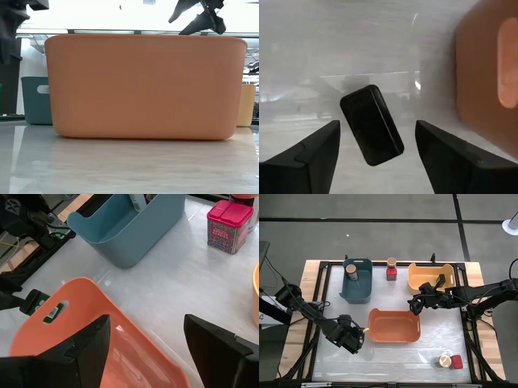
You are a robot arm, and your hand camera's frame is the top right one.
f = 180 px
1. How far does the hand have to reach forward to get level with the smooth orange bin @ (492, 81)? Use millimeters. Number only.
38
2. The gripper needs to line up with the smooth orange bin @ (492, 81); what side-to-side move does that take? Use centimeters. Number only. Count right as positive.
+9.2
